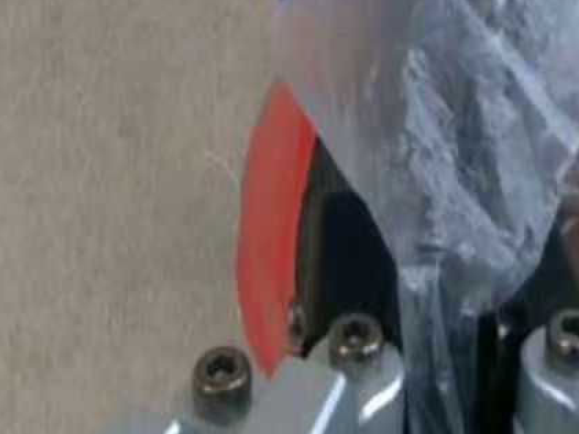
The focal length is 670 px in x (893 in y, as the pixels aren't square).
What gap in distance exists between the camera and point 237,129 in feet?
1.448

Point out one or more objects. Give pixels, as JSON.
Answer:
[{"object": "bin", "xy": [270, 223]}, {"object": "bag", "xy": [468, 100]}]

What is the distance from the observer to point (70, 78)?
1.384 feet

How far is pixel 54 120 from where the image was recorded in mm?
420

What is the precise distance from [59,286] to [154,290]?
0.181 feet

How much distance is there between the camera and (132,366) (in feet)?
1.416

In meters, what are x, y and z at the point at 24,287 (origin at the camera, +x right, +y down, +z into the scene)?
(-0.156, 0.031, 0.419)

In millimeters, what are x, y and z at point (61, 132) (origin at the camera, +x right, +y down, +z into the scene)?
(-136, -39, 421)

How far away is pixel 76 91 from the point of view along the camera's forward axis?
42.2cm

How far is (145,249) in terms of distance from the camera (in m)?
0.432

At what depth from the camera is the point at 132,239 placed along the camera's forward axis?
1.413 feet

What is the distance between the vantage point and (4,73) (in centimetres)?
41.5
